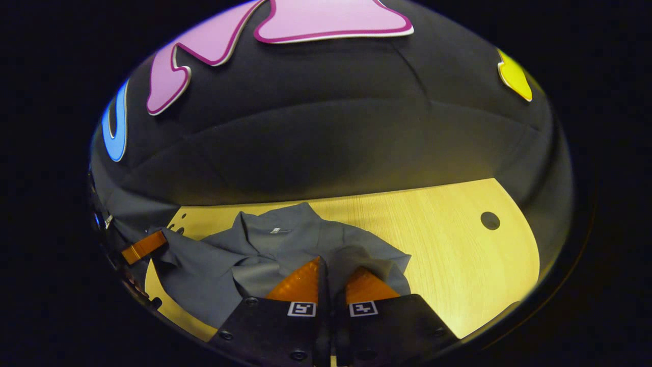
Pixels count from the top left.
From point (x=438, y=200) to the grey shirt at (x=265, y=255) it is 14.4 inches.
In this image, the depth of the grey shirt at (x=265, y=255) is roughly 10.0 inches.
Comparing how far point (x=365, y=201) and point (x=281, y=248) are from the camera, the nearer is point (x=281, y=248).
